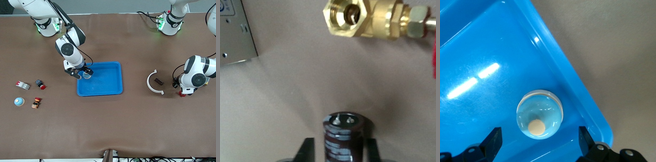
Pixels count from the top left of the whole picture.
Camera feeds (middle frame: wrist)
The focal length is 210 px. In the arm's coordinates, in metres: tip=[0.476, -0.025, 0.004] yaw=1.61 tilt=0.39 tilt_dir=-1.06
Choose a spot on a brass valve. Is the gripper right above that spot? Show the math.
Brass valve: pixel (393, 19)
Spot straight below the gripper: (339, 157)
Gap right in the image ~ 0.043 m
Gap up in the image ~ 0.104 m
Image right, in the arm's axes = (cos(yaw), sin(yaw)) = (cos(1.61), sin(1.61)) = (-0.039, 0.999)
Image up, in the arm's axes = (-sin(yaw), cos(yaw)) = (-0.999, -0.039)
Move = gap right * image right + gap up * image up = 0.043 * (-0.039, 0.999) + 0.104 * (-0.999, -0.039) = (-0.106, 0.039) m
Target = tip + move = (0.476, -0.025) + (-0.106, 0.039) = (0.370, 0.014) m
Distance to move = sqrt((-0.106)**2 + 0.039**2) = 0.113 m
Lined up (within 0.02 m)? 0.113 >= 0.02, so no
